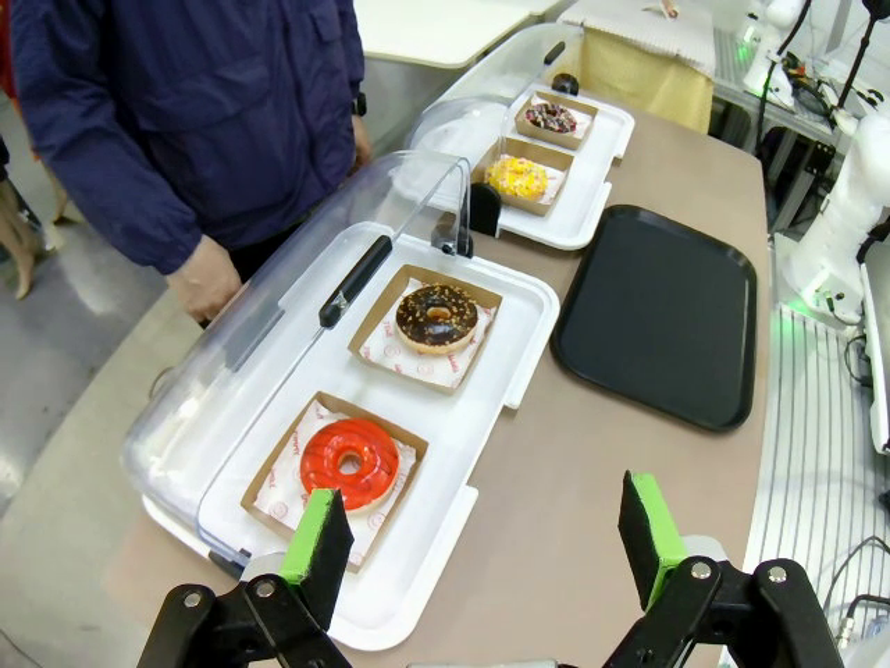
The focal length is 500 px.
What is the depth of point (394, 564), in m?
0.437
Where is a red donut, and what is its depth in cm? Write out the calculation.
Pixel: (348, 439)
Edges: (309, 442), (394, 482)
Size in the image = sqrt((394 - 309)**2 + (482 - 442)**2) = 94 px
True size ~ 9.0 cm
Depth = focal length * true size / size in the image = 500 * 9.0 / 94 = 47.9 cm
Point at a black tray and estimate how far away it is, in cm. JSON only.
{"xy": [657, 326], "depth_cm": 61.4}
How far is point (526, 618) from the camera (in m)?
0.410
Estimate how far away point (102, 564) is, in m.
1.114
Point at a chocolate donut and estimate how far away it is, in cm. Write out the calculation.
Pixel: (437, 316)
Edges: (397, 319), (477, 319)
Size in the image = 477 - 397 = 80 px
True size ~ 9.2 cm
Depth = focal length * true size / size in the image = 500 * 9.2 / 80 = 57.5 cm
